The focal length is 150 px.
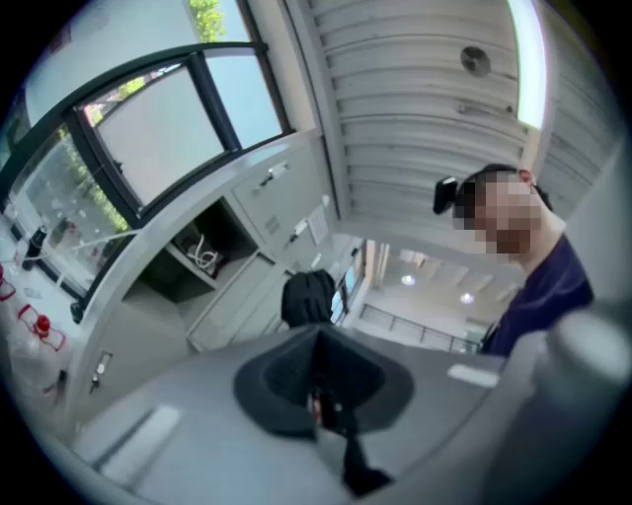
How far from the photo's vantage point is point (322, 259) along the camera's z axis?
1015 mm

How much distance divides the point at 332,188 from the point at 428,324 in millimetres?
4861

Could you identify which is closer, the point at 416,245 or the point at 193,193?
the point at 193,193

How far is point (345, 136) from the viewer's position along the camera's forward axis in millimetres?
1353

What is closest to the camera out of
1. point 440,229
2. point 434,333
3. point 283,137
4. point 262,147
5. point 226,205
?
point 226,205

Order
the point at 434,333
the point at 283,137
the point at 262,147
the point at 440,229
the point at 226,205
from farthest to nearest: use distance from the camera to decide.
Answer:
1. the point at 434,333
2. the point at 440,229
3. the point at 283,137
4. the point at 262,147
5. the point at 226,205

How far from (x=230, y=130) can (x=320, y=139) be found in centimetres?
86.4

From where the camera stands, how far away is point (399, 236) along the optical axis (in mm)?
1725

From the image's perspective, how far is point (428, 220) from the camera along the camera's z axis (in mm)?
1568

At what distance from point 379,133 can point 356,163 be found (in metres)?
0.43

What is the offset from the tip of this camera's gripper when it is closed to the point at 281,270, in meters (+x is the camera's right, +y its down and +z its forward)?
(-0.134, 0.013, 0.406)

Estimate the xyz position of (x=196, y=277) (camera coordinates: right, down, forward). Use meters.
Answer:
(-0.558, 0.118, 0.569)

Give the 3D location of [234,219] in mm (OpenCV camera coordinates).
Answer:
(-279, -110, 457)

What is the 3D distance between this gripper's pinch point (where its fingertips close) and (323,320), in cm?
14.9

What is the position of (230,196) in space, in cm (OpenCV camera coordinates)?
(-26.6, -17.0, 40.4)

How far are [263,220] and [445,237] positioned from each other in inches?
78.96

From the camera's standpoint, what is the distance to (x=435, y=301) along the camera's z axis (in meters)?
4.01

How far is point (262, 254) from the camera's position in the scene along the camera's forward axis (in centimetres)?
55.0

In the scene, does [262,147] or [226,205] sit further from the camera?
[262,147]

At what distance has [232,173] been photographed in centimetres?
45.5

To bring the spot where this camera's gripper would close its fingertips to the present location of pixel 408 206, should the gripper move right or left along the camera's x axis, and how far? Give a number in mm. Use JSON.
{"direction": "right", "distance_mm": 1090}

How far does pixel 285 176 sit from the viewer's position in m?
0.56

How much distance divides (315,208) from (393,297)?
4.91 meters

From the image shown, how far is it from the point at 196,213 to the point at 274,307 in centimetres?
36.4

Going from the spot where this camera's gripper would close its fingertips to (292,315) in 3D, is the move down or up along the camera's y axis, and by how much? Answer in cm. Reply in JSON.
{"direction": "down", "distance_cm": 5.3}

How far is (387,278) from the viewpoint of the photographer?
16.589 feet

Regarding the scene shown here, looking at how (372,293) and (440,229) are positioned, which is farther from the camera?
(372,293)
